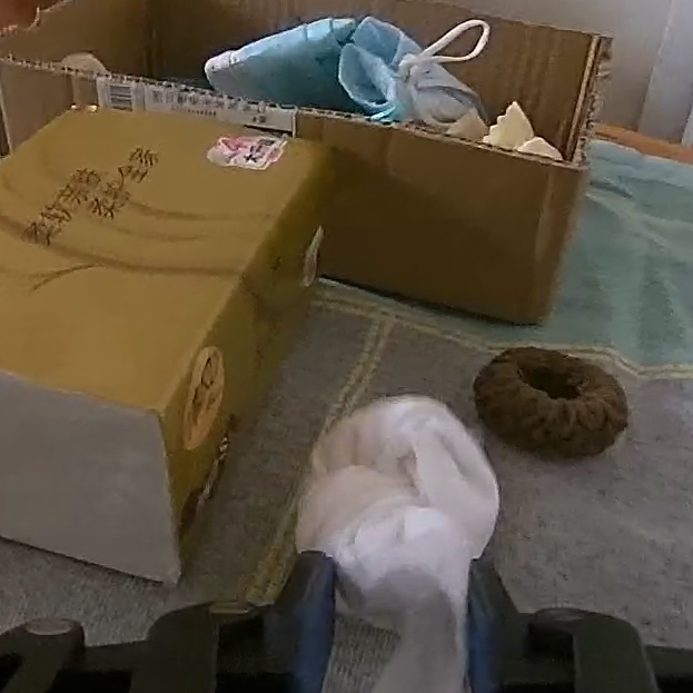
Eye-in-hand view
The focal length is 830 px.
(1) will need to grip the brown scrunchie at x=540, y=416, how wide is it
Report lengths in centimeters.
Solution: 4.3 cm.
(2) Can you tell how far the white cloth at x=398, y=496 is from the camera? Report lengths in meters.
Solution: 0.136 m.
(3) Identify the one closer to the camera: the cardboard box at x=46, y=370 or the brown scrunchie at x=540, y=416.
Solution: The cardboard box.
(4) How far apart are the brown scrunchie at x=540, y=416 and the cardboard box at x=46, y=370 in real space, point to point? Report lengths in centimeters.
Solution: 12.3 cm.
